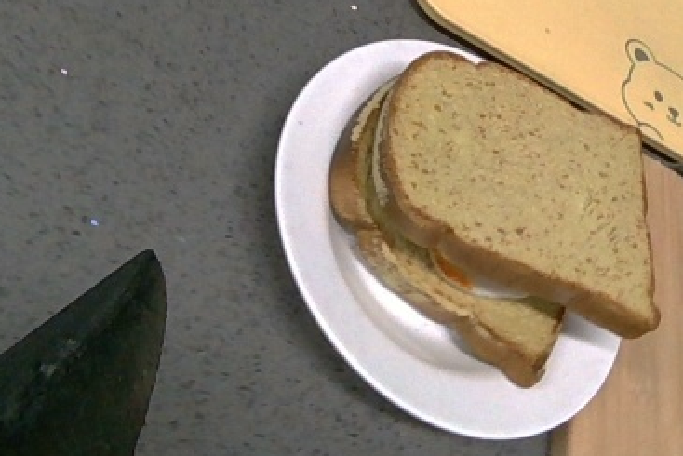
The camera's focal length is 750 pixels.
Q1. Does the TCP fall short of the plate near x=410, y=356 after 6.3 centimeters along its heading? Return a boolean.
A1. True

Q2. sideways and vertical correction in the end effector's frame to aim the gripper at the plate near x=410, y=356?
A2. Left by 0.7 centimeters, down by 16.5 centimeters

